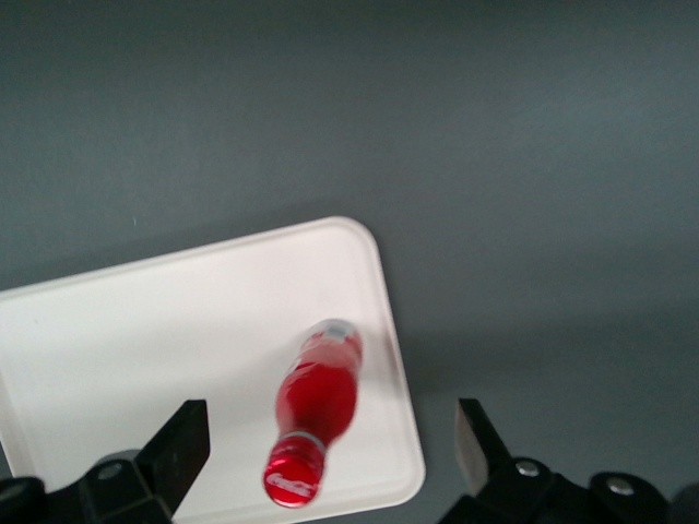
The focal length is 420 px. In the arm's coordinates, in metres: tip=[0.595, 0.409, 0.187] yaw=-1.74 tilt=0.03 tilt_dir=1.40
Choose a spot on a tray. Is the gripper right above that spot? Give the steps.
Tray: at (153, 338)
Where the gripper would land: (347, 310)
Error right in the picture: about -0.144 m
Error up in the picture: about -0.019 m
Picture right, in the arm's axes = (cos(yaw), sin(yaw)) = (cos(-1.74), sin(-1.74)) = (-0.168, -0.986)
Picture up, in the arm's axes = (-sin(yaw), cos(yaw)) = (0.986, -0.168)
Move = error right * picture right + error up * picture up = -0.144 * (-0.168, -0.986) + (-0.019) * (0.986, -0.168) = (0.005, 0.145) m
New position = tip + move = (0.595, 0.409) + (0.005, 0.145) = (0.600, 0.554) m
Distance to move = sqrt(0.005^2 + 0.145^2) = 0.145 m
Lined up (within 0.02 m)? 0.145 >= 0.02, so no
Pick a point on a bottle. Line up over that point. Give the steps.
Bottle: at (315, 415)
Where the gripper would land: (347, 310)
Error right in the picture: about -0.010 m
Error up in the picture: about -0.020 m
Picture right, in the arm's axes = (cos(yaw), sin(yaw)) = (cos(-1.74), sin(-1.74)) = (-0.168, -0.986)
Picture up, in the arm's axes = (-sin(yaw), cos(yaw)) = (0.986, -0.168)
Move = error right * picture right + error up * picture up = -0.010 * (-0.168, -0.986) + (-0.020) * (0.986, -0.168) = (-0.018, 0.013) m
New position = tip + move = (0.595, 0.409) + (-0.018, 0.013) = (0.577, 0.422) m
Distance to move = sqrt((-0.018)^2 + 0.013^2) = 0.022 m
Already lined up (within 0.02 m)? 0.022 >= 0.02, so no
